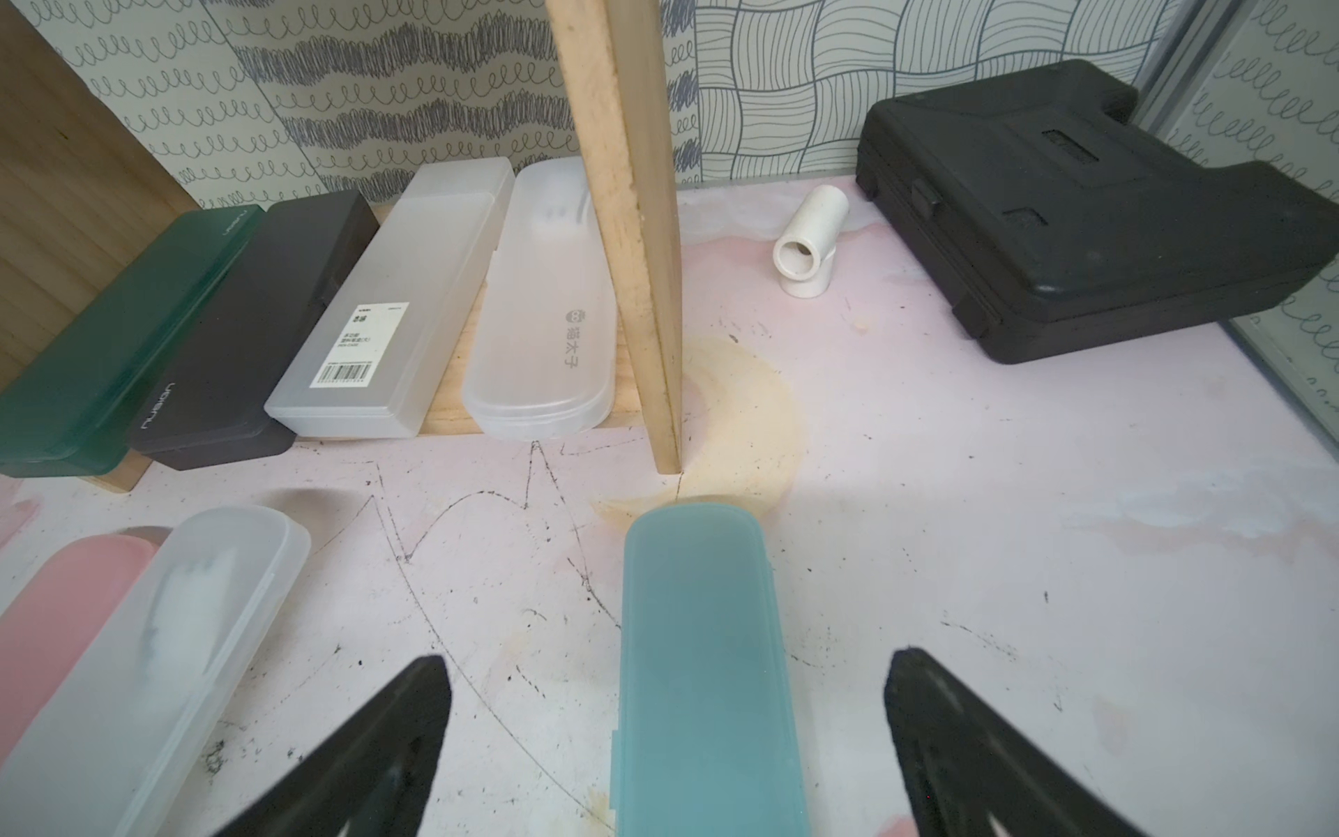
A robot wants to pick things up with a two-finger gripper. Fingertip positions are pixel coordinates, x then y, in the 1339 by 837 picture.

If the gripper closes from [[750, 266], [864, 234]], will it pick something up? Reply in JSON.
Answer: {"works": true}

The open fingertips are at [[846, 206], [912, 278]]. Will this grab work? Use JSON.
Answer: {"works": false, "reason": "misses"}

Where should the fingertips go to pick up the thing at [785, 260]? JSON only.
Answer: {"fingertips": [[765, 236], [861, 271]]}

